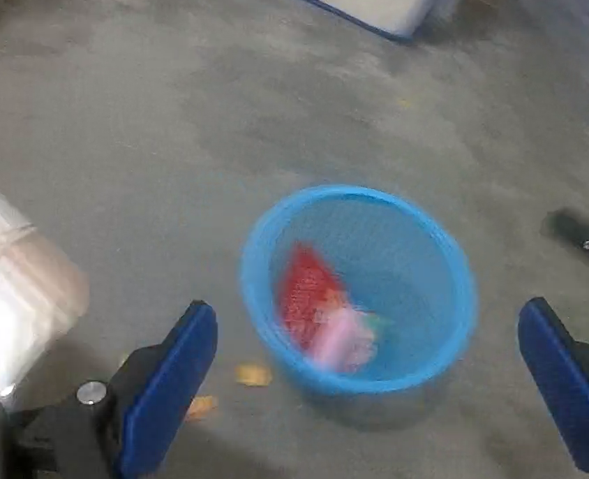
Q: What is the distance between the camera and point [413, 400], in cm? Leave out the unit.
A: 58.7
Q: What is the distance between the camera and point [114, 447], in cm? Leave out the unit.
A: 6.7
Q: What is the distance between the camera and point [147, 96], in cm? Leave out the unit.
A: 81.6
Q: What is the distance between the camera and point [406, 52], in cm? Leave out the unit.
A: 109.3
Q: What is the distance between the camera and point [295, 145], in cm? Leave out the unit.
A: 81.8
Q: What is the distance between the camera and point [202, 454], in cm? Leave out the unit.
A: 50.2
